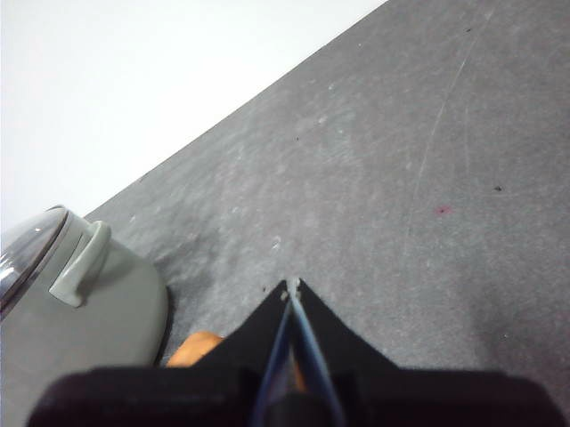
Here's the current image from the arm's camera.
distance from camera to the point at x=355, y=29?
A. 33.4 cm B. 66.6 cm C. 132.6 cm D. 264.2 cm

B

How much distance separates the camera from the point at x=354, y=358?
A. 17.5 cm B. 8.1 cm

B

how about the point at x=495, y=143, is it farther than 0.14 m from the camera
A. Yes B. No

A

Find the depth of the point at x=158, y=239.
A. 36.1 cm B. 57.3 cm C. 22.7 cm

B

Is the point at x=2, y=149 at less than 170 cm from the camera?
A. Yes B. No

A

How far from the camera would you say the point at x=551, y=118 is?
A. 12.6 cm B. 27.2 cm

B

